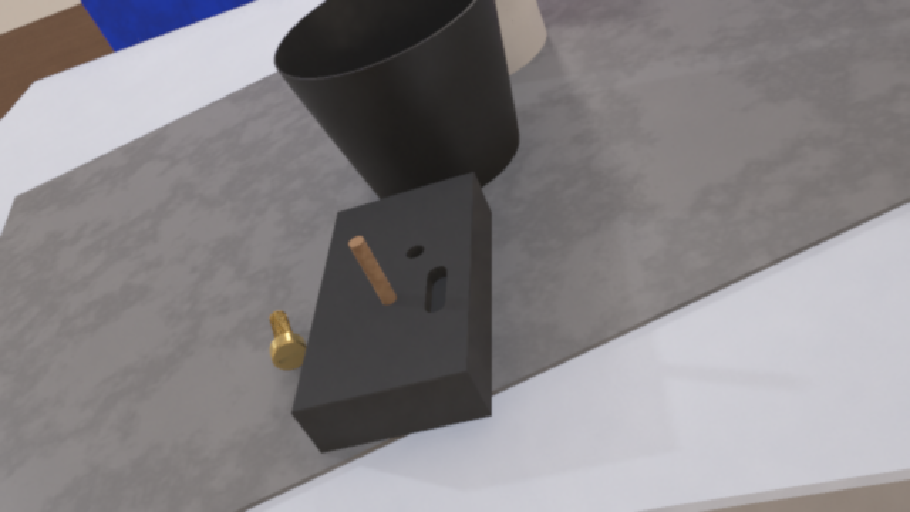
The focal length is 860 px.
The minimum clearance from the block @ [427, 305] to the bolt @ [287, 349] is 0.5 inches.
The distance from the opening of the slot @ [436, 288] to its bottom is 0.2 inches.
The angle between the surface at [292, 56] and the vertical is 8°.
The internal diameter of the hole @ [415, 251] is 0.3 inches.
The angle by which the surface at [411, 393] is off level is 89°.
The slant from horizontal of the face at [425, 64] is 82°.
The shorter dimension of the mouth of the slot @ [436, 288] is 0.3 inches.
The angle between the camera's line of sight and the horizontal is 36°.
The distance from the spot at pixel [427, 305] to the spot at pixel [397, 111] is 3.6 inches.
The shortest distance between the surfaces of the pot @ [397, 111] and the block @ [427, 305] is 0.5 inches.
